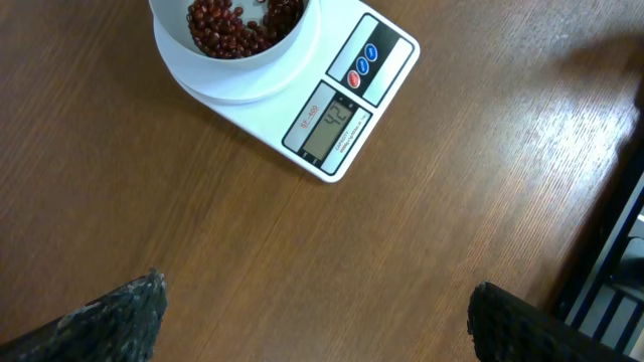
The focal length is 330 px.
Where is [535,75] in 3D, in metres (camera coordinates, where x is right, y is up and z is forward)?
(0.202, 0.101, 0.307)

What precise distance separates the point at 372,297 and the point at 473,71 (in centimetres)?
23.2

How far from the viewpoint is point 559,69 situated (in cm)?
30.7

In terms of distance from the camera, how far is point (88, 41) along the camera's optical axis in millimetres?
320

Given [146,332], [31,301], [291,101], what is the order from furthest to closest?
[31,301]
[291,101]
[146,332]

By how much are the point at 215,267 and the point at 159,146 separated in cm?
12.8

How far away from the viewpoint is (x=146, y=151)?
31.2cm

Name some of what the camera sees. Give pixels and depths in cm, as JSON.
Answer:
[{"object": "scale", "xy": [342, 120], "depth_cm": 29.2}]

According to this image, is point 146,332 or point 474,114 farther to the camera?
point 474,114

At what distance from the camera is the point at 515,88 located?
0.307m

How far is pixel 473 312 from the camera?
0.099 m

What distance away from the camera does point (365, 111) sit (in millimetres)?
293

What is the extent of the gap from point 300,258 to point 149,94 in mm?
216

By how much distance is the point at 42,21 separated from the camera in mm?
322

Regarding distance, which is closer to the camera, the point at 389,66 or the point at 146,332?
the point at 146,332

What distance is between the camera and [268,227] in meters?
0.306

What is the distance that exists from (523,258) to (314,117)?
0.232 m

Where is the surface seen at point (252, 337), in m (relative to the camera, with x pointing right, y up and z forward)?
(-0.065, -0.144, 0.301)
